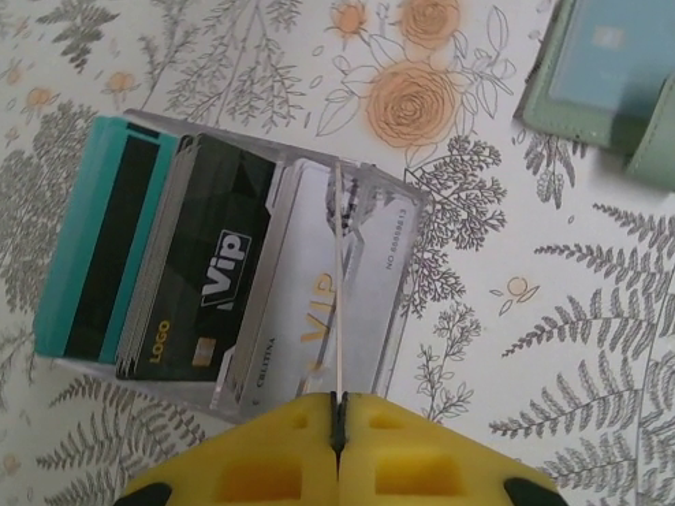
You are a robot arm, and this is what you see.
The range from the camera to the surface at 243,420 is 0.19 m.
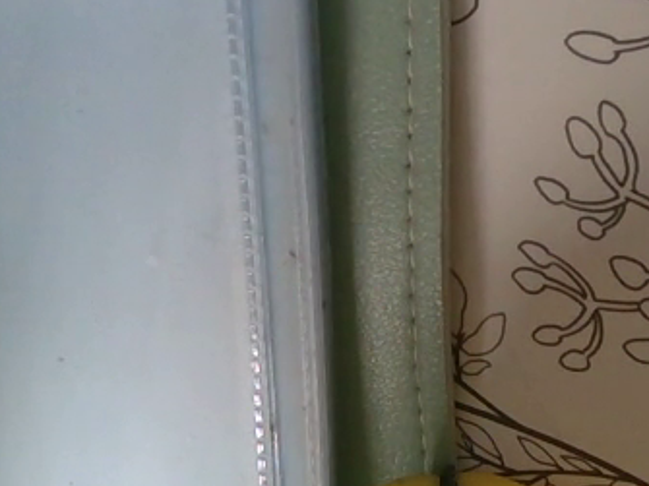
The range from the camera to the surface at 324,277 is 0.09 m.
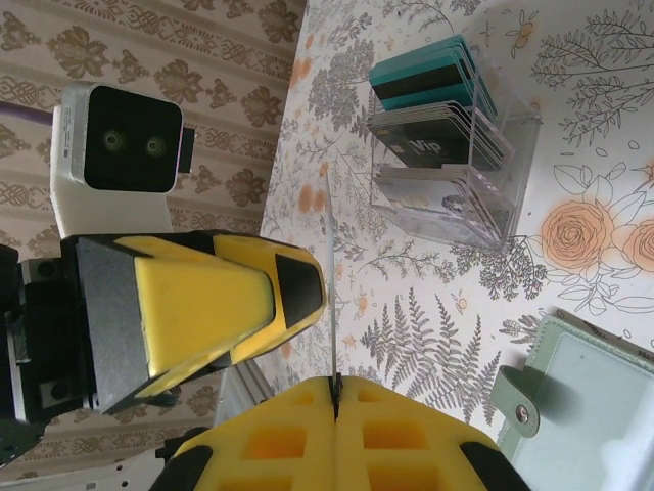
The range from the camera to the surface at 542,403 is 0.23 m.
